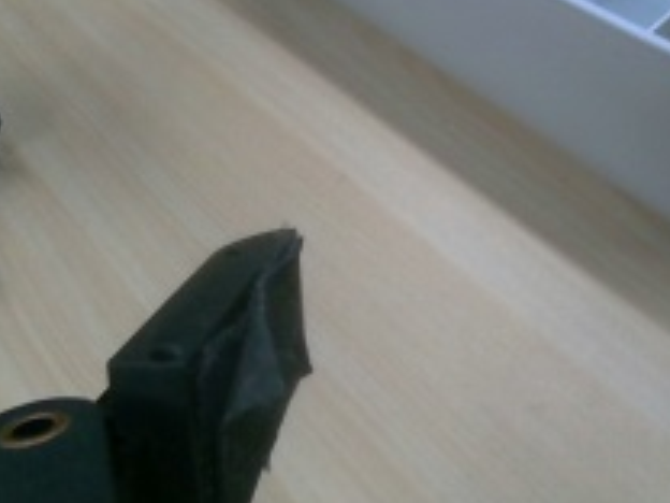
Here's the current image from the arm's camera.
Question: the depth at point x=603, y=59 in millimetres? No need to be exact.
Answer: 158 millimetres

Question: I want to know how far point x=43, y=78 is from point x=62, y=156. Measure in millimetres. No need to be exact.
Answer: 57 millimetres

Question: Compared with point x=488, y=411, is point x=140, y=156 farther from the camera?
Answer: yes

